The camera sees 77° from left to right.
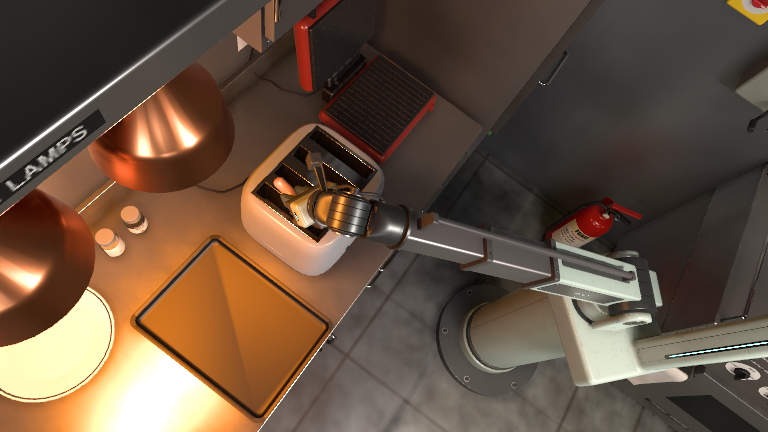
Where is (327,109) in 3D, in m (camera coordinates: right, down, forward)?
(-0.156, -0.293, 1.327)

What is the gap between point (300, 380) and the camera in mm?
1928

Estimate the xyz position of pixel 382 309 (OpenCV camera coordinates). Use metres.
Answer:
(-0.007, 0.409, 2.110)

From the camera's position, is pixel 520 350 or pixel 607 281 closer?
pixel 607 281

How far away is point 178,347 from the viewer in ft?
3.512

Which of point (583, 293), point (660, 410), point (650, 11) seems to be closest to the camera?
point (583, 293)

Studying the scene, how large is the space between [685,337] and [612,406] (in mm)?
1200

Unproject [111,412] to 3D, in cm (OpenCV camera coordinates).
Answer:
(-56.5, 40.8, 100.0)

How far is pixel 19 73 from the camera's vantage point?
1.190 feet

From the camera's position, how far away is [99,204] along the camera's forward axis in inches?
43.38

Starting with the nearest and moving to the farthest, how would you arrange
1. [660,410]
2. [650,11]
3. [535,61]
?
[535,61], [650,11], [660,410]

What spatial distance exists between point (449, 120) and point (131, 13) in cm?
115.3

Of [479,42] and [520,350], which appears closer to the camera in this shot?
[479,42]

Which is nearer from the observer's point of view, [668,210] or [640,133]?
[640,133]

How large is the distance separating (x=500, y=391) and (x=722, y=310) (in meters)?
0.921

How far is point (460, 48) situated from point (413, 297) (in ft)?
3.815

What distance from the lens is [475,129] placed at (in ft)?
4.863

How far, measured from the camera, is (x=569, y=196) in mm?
2441

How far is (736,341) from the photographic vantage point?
1.036 meters

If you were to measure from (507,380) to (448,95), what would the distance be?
1.257m

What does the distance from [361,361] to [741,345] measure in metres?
1.343

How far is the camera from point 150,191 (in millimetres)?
561

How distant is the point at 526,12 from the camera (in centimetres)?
116.2
